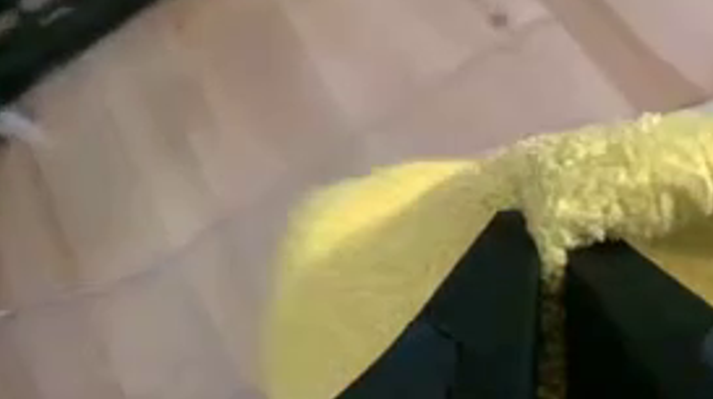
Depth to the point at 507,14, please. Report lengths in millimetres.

310 millimetres from the camera.

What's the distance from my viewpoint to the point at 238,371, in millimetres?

About 306 millimetres from the camera.

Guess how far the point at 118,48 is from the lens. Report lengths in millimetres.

It's roughly 380 millimetres from the lens.

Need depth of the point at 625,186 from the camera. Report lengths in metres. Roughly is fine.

Maybe 0.10 metres.

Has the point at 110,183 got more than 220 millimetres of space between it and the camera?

Yes

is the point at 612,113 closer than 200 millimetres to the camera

No

